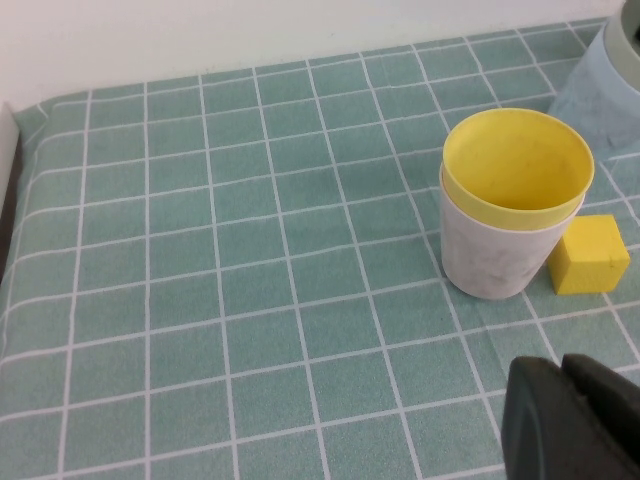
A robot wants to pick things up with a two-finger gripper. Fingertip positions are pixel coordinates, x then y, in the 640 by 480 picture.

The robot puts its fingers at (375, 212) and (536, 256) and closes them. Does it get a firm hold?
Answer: No

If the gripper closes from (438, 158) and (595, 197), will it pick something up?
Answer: Yes

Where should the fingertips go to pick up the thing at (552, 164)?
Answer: [[430, 174], [592, 209]]

